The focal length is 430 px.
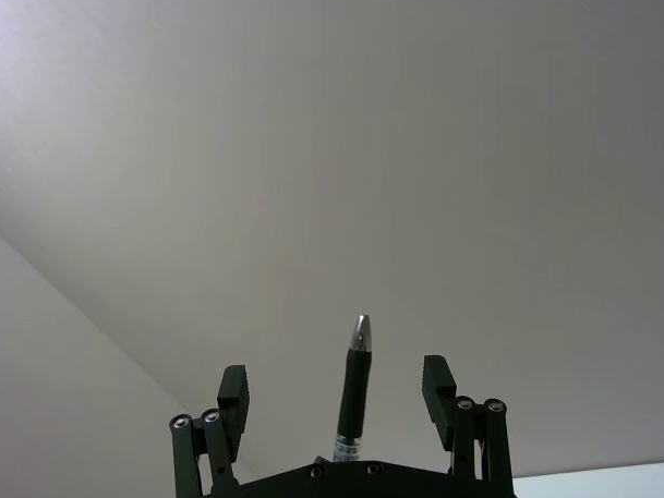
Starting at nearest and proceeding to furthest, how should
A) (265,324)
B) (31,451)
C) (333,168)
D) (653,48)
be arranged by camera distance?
1. (653,48)
2. (333,168)
3. (265,324)
4. (31,451)

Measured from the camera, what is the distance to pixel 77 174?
543 mm

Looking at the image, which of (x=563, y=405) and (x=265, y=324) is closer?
(x=563, y=405)

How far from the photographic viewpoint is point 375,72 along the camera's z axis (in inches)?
11.35

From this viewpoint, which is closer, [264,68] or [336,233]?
[264,68]

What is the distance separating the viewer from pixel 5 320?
735 millimetres

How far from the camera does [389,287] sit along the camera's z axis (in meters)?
0.40

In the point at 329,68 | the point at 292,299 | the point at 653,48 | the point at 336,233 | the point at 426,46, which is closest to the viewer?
the point at 653,48

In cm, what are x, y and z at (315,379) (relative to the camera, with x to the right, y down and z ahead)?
(-2.1, 17.0, 55.6)

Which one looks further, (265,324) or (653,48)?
(265,324)

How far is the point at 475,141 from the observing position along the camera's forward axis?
0.28 m

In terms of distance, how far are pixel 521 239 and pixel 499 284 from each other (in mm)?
48

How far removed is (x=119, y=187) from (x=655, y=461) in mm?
613

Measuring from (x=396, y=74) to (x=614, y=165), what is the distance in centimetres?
14.4

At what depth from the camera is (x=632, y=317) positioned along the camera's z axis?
1.003 ft

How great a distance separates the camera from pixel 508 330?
14.37 inches

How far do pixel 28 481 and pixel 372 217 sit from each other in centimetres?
70.5

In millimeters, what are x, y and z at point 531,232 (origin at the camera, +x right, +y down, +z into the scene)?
(141, -12, 304)

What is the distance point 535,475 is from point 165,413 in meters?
0.64

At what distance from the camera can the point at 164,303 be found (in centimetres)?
63.7

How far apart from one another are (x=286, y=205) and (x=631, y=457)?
1.254ft

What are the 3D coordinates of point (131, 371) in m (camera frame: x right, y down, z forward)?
(-0.380, 0.232, 0.804)

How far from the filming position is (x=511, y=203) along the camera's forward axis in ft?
0.98
